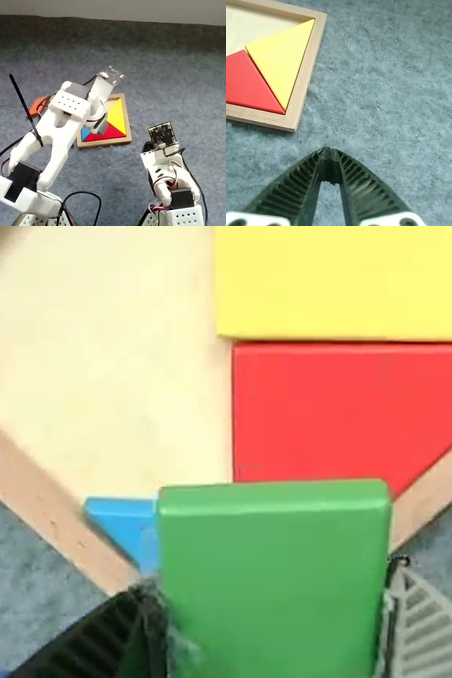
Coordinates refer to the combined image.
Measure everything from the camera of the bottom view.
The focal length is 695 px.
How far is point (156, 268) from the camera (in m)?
0.150
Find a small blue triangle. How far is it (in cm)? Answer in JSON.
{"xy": [122, 533], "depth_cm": 16.2}
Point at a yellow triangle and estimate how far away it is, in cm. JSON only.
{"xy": [353, 229], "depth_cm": 13.9}
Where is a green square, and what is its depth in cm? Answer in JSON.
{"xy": [275, 570], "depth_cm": 11.6}
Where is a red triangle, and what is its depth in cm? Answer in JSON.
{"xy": [369, 417], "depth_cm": 15.1}
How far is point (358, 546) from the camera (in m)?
0.114
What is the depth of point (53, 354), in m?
0.158
